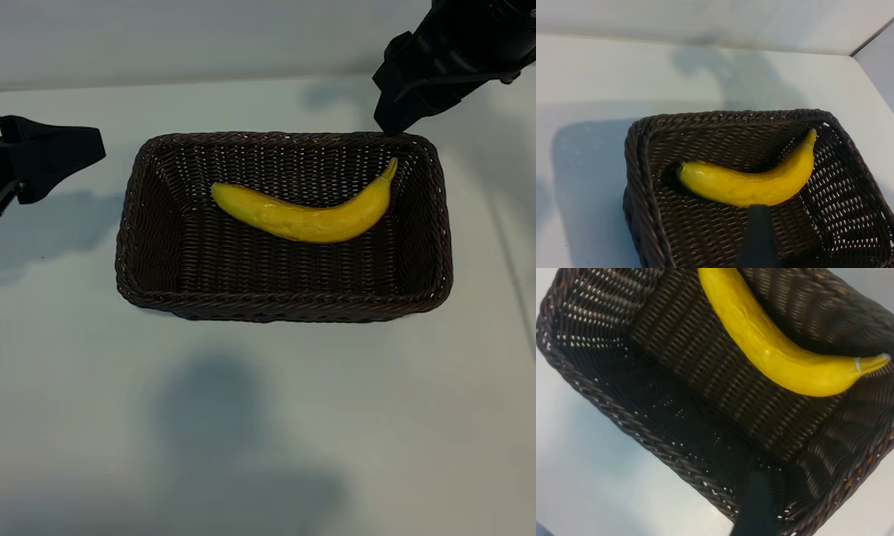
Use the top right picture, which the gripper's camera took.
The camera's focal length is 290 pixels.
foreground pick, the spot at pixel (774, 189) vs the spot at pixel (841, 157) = spot at pixel (774, 189)
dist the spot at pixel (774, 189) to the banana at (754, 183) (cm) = 2.3
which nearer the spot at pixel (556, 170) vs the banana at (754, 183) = spot at pixel (556, 170)
